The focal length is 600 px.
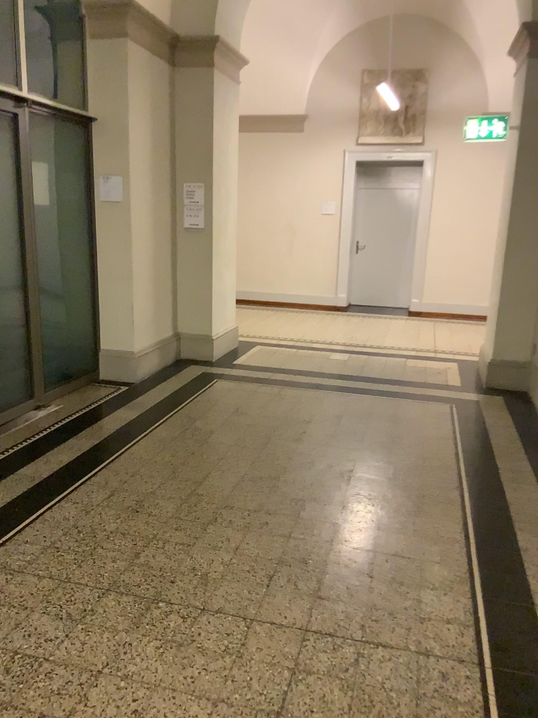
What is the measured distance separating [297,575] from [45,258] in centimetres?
312

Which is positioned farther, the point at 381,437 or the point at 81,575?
the point at 381,437

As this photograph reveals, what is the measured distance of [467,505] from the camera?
10.3ft

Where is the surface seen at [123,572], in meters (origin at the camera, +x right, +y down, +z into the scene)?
(-0.60, 0.92, 2.47)

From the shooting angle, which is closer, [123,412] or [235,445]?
[235,445]

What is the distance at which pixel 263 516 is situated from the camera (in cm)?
298

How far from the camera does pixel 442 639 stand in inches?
84.2

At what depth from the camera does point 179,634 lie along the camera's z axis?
2.13 meters

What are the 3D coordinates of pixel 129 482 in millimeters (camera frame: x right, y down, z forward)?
(-769, 726, 3295)

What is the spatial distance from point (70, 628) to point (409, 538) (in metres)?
1.54

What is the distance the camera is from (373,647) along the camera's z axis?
6.85 feet

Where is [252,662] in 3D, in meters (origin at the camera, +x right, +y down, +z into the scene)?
(-0.05, 1.05, 2.01)

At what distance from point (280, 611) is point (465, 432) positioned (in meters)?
2.38

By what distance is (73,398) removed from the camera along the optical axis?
4656mm

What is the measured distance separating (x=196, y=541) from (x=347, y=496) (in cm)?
91

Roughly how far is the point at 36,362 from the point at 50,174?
1405mm

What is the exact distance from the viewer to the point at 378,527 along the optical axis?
291 cm

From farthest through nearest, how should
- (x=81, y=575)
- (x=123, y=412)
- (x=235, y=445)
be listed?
(x=123, y=412) > (x=235, y=445) > (x=81, y=575)

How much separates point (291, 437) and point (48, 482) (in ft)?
5.15

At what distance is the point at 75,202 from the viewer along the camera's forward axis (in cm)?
482

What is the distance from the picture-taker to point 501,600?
239 cm

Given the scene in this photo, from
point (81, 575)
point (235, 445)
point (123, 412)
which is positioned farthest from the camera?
point (123, 412)
